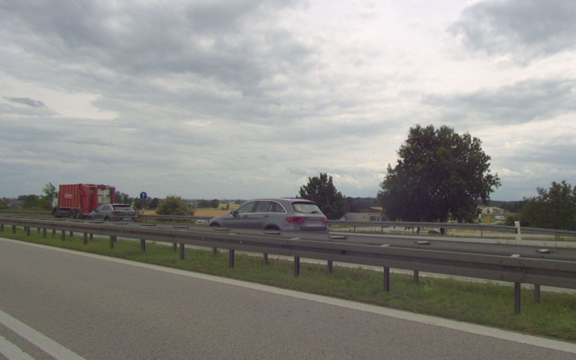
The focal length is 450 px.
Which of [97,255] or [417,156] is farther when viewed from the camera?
[417,156]

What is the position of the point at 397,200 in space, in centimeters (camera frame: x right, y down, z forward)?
(1003, 179, 4011)

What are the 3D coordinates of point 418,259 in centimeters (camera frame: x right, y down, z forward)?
(183, 108, 611)

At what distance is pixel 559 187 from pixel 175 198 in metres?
59.2

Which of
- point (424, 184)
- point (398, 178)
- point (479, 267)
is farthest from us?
point (398, 178)

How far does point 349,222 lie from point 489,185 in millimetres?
32297

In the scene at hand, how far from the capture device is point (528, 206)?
209 ft

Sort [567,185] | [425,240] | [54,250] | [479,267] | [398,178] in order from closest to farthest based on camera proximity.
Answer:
[479,267] < [425,240] < [54,250] < [398,178] < [567,185]

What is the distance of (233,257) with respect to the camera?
11730 mm

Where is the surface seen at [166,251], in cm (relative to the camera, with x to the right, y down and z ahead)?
(-358, 209, 1371)

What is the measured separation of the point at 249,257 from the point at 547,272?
8.11 metres

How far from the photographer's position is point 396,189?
129 ft

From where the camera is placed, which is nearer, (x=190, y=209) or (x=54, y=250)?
(x=54, y=250)

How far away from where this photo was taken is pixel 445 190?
35.9 metres

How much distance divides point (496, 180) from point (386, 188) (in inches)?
390

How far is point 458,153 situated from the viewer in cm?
3996

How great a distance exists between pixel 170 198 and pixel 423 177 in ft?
165

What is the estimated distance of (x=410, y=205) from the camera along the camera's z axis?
39159 mm

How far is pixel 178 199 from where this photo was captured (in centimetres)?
7697

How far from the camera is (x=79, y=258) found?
1219 centimetres

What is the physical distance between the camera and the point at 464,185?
36.0 m

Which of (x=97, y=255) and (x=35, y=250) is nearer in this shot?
(x=97, y=255)

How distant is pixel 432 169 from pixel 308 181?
1224 inches
